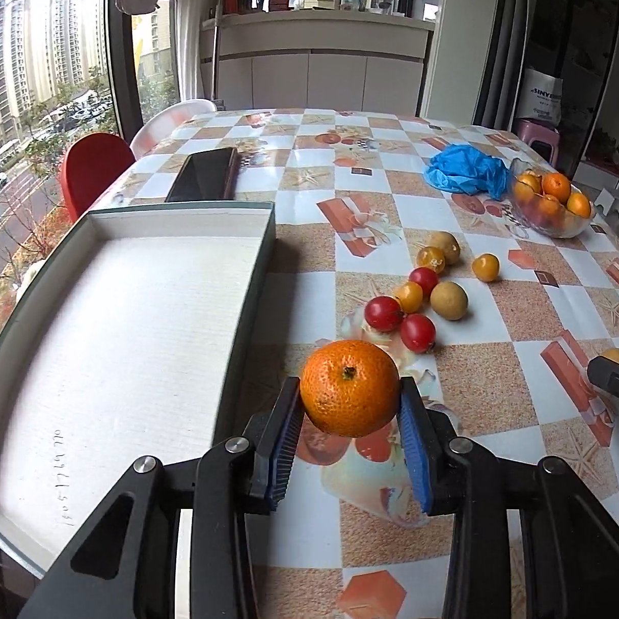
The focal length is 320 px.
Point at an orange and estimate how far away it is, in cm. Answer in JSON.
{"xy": [348, 387], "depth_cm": 10.2}
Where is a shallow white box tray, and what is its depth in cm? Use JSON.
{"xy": [116, 360], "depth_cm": 16.8}
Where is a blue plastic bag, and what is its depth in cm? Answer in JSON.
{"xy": [461, 169], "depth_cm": 34.9}
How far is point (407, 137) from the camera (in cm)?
48.7
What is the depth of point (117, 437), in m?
0.134
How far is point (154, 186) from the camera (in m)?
0.325
